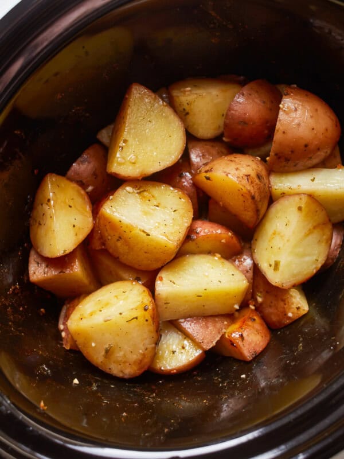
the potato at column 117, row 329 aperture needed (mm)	47
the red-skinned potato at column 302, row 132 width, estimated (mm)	41
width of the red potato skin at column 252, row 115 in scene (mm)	27
